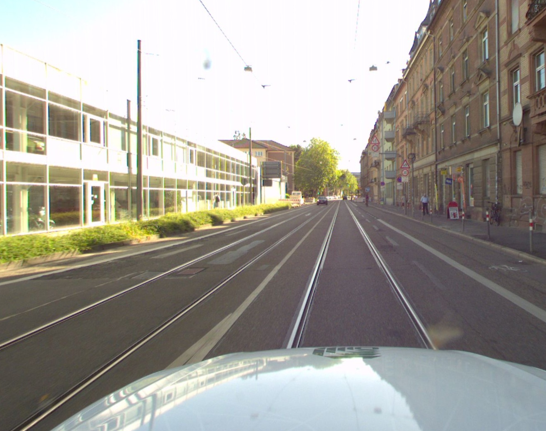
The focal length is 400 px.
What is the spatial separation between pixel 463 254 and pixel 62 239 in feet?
36.4

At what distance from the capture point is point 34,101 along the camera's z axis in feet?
63.0

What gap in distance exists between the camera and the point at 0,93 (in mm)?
18784

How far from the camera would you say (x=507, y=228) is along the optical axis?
1577cm

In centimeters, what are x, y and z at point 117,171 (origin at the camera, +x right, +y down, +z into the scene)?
(-816, -243, 2364)

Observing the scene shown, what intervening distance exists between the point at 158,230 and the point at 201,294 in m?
11.3

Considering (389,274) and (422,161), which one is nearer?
(389,274)

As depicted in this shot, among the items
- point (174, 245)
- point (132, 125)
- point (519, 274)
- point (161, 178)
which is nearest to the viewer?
point (519, 274)

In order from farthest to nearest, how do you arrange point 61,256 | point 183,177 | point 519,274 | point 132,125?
point 183,177, point 132,125, point 61,256, point 519,274

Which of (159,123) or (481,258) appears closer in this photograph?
(481,258)

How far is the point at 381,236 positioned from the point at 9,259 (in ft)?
36.0

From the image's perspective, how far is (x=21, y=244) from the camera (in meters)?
11.4

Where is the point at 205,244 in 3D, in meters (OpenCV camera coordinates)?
(-2.04, 0.90, 13.68)

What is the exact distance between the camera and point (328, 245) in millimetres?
12521

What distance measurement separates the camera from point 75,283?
8.11 meters

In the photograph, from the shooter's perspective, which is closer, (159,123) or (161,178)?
(159,123)

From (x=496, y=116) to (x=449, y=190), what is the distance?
9481 millimetres

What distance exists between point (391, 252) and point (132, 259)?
661 cm

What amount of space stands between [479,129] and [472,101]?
211 centimetres

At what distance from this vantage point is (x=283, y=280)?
7.46m

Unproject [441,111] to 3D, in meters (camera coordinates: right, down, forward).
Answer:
(12.46, -7.56, 27.70)

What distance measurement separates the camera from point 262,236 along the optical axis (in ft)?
52.0

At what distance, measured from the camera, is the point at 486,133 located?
19.4m
